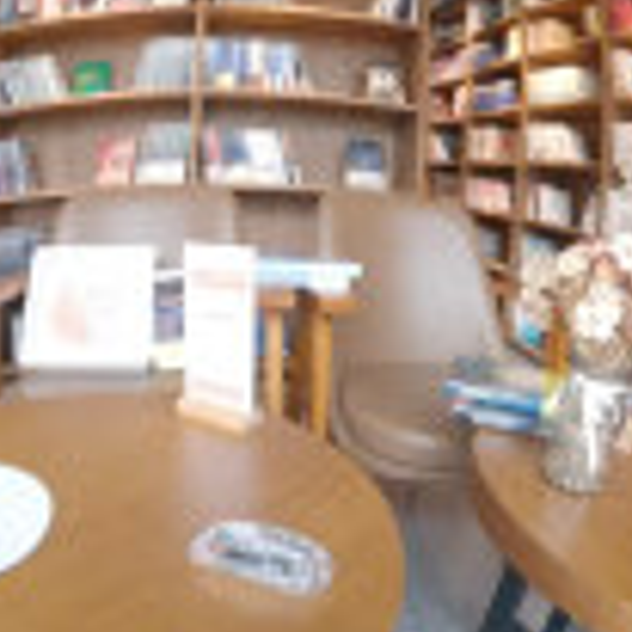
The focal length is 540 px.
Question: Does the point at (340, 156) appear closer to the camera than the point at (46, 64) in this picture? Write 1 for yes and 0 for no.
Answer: 0

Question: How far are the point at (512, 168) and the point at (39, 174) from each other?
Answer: About 2.8 m apart.

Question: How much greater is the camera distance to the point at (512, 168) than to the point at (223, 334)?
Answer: Estimated 2.8 m.

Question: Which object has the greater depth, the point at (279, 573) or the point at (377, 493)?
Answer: That's the point at (377, 493).

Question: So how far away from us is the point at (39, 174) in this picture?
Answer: I'd estimate 2.1 m.

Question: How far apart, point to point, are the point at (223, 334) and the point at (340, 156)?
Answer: The distance is about 1.9 m.

